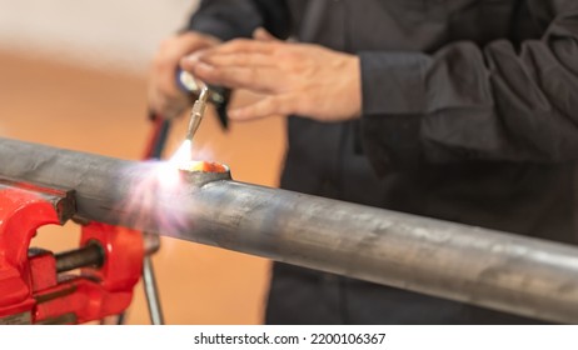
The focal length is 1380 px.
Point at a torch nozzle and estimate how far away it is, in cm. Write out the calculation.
Location: (198, 113)
Edges: (189, 140), (205, 86)
Span in pixels = sqrt((205 - 189)^2 + (140 - 86)^2) = 56 px
Physical span: about 6.0 cm
Depth = focal length * physical span / span in pixels = 1380 * 6.0 / 56 = 147.9 cm
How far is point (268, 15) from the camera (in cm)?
208.6
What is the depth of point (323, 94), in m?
1.69
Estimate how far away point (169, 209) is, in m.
1.36
